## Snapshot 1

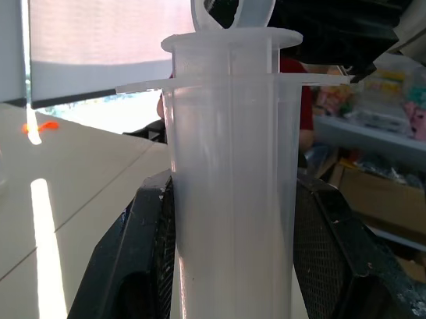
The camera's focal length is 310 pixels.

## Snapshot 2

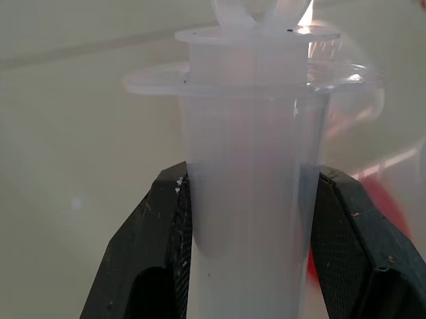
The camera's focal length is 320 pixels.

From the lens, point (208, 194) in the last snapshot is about 3.3 in away.
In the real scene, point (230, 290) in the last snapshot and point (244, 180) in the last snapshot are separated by 1.4 in, point to point.
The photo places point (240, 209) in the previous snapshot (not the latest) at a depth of 3.2 in.
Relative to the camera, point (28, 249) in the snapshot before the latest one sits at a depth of 12.9 in.
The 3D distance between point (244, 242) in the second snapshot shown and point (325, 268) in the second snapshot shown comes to 0.8 in.
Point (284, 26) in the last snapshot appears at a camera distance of 3.1 in.
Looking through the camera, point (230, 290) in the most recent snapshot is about 3.6 in away.
